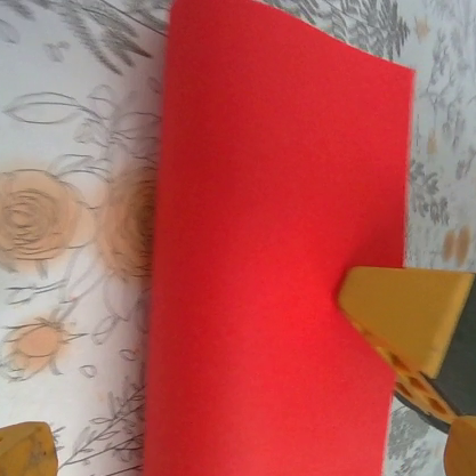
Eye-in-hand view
In the plane normal to the approach direction, the tool must move to align with the rose-print cloth seen at column 21, row 120 by 6.3 centimeters left and 5.7 centimeters up.
For the fingertips to be even with the red paper seen at column 284, row 171, the arm must advance 7.1 centimeters.
The left-right offset of the red paper seen at column 284, row 171 with respect to the end effector is 1.1 centimeters right.
Going by the hand-eye camera, the hand must shift toward the red paper seen at column 284, row 171 up.
Looking through the camera, the rose-print cloth seen at column 21, row 120 is about 12.2 centimeters away.
